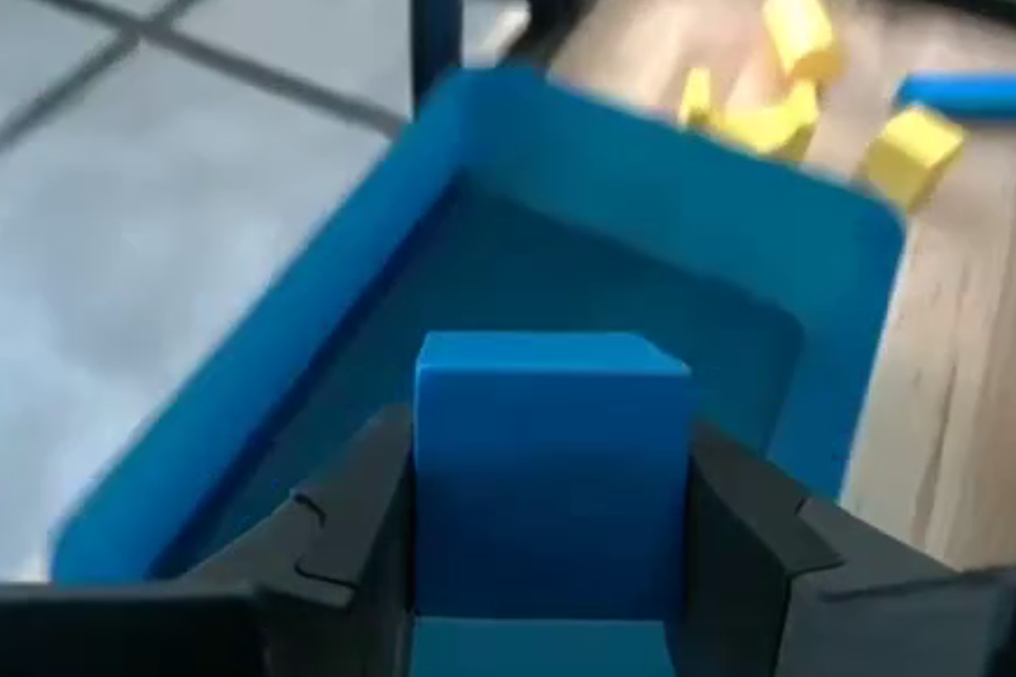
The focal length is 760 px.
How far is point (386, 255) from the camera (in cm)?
32.0
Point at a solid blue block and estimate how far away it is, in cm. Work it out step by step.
Location: (554, 409)
Edges: (415, 473), (684, 478)
Span in pixels = sqrt((684 - 415)^2 + (478 - 473)^2) = 269 px
True span ≈ 3.0 cm
Depth = focal length * true span / span in pixels = 760 * 3.0 / 269 = 8.5 cm
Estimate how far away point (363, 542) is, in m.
0.07
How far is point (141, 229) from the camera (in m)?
1.44
